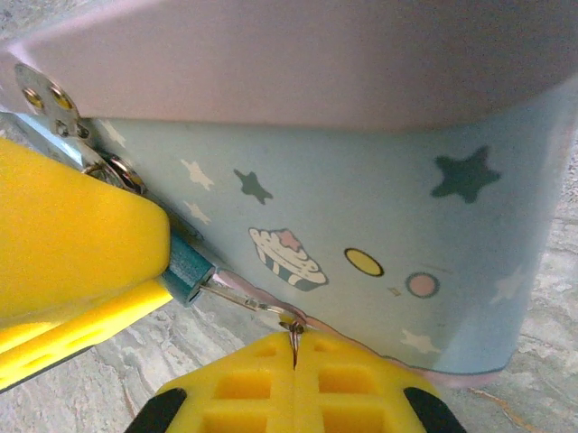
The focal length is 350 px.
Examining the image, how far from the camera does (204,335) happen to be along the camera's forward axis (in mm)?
169

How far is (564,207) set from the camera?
4.97 inches

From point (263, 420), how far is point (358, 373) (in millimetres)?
23

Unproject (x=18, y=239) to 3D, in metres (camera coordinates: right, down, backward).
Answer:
(-0.043, 0.004, -0.055)

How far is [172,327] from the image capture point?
0.18 m

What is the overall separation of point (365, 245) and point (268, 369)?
3.6 centimetres

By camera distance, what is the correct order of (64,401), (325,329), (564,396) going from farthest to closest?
(64,401) → (564,396) → (325,329)

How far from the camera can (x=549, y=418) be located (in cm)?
10.7

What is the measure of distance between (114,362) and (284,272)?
6.36 inches

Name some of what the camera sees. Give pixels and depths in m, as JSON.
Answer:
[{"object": "tin", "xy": [388, 208], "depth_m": 0.045}]

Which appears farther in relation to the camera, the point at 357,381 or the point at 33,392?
the point at 33,392

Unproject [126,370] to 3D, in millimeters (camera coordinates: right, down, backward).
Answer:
(-84, 79, -181)

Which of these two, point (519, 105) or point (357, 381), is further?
point (357, 381)

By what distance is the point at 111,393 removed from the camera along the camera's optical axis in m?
0.18

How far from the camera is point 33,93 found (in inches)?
2.84

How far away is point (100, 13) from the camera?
0.05 m

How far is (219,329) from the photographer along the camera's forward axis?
0.548 ft
